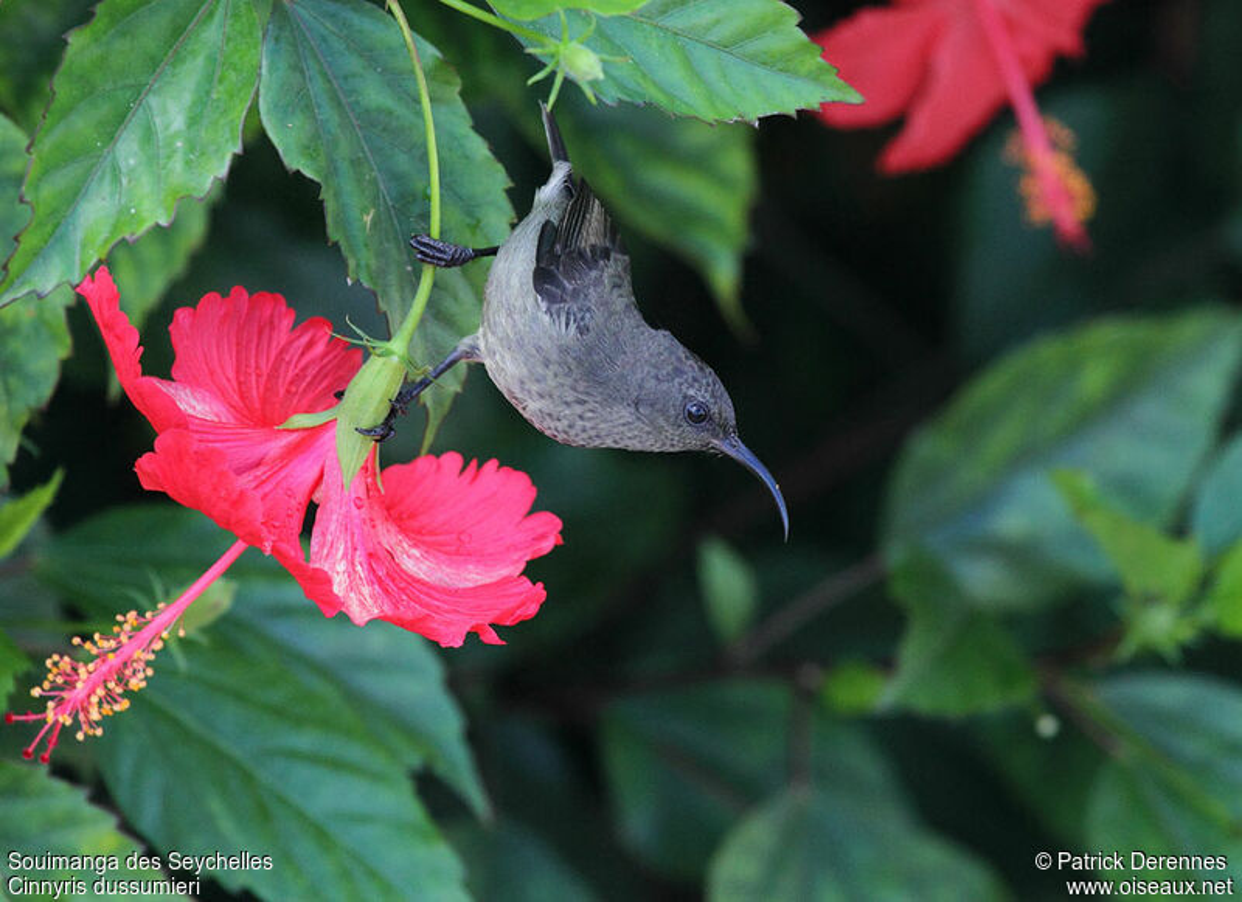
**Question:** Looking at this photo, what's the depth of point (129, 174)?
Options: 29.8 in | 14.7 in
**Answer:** 14.7 in

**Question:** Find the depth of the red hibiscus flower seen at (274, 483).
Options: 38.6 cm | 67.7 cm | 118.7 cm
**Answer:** 38.6 cm

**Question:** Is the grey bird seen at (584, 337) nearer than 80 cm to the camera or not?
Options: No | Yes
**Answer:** Yes

